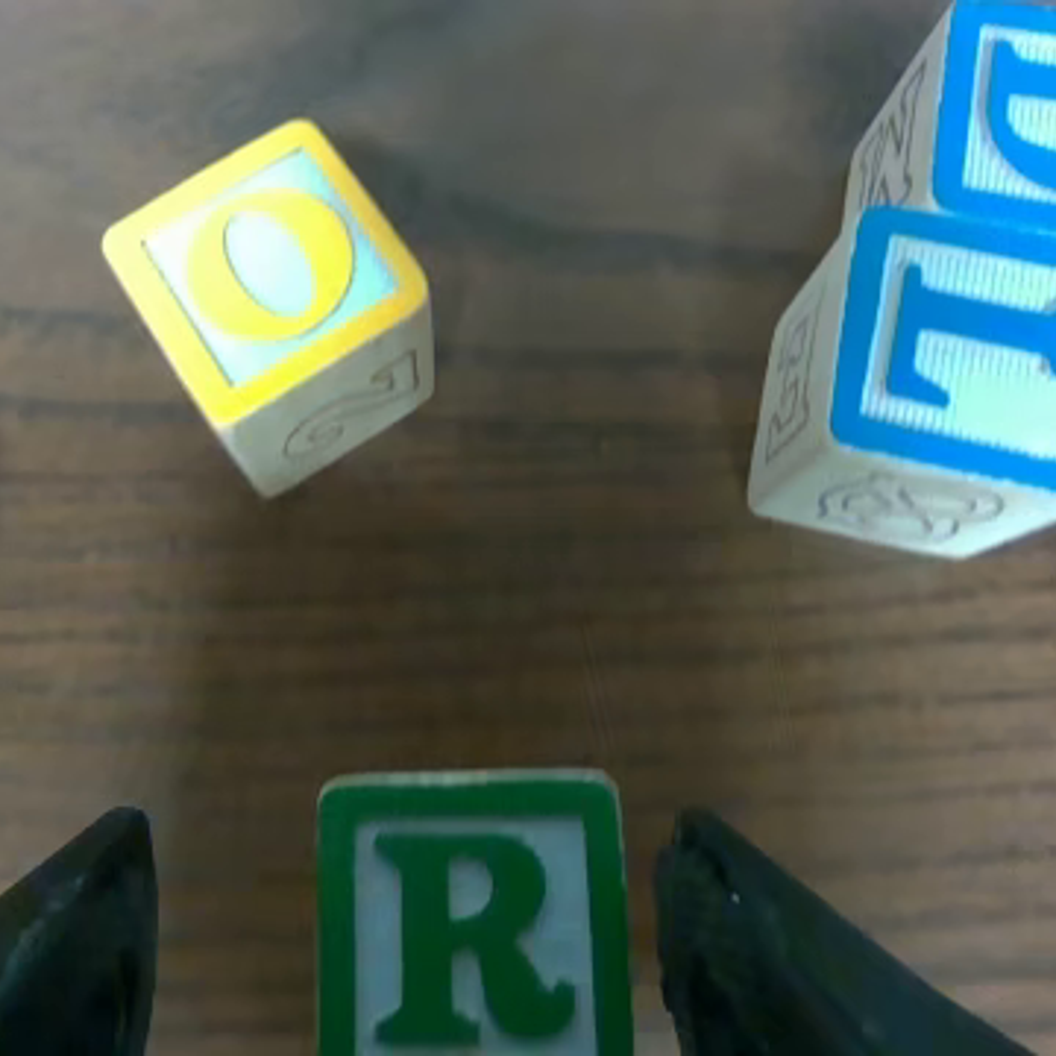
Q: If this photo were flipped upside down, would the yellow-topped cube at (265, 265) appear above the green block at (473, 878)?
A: no
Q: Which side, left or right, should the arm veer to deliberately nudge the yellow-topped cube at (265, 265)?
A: left
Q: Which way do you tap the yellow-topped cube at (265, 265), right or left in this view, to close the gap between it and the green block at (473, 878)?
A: right
